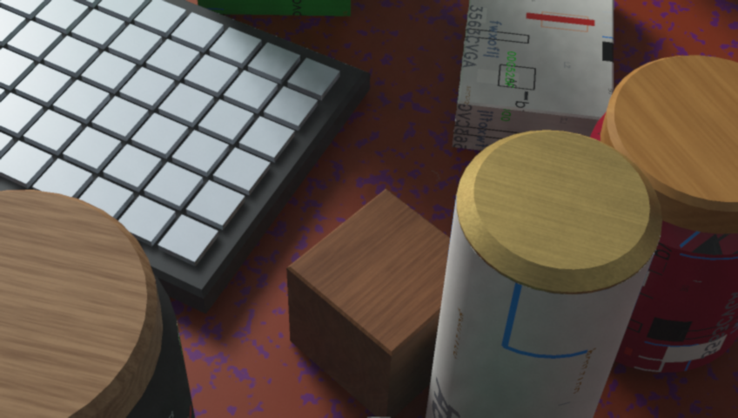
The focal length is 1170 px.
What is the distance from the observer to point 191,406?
29.9 cm

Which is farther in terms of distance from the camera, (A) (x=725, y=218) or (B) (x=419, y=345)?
(B) (x=419, y=345)

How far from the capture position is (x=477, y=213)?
0.968ft

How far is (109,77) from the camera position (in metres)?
0.482

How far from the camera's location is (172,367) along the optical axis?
0.271 meters

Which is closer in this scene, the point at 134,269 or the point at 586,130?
the point at 134,269

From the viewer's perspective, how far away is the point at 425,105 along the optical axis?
500 mm

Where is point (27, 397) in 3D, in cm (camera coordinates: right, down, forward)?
(-7.1, 3.9, 24.3)

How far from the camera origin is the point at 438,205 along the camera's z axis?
1.532 ft

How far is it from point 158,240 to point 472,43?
153 millimetres

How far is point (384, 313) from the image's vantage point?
37.8cm

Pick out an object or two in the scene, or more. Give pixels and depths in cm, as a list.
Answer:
- can (540, 277): 28.6 cm

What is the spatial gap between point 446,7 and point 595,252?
0.272 metres

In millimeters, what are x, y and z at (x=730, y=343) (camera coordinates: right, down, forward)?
(130, 48, 419)

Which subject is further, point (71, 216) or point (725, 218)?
point (725, 218)

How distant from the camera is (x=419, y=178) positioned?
47.5cm

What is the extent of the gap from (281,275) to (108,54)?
0.126 metres

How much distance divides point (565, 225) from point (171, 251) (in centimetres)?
18.2
